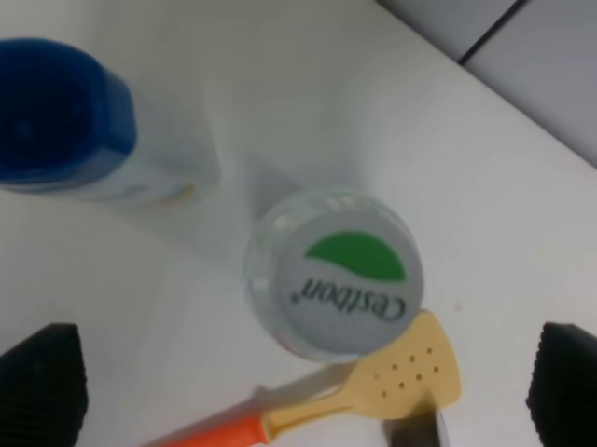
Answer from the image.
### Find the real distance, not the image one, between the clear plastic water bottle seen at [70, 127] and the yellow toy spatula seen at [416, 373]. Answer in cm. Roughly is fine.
21 centimeters or so.

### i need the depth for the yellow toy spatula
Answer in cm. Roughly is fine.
Roughly 28 centimeters.

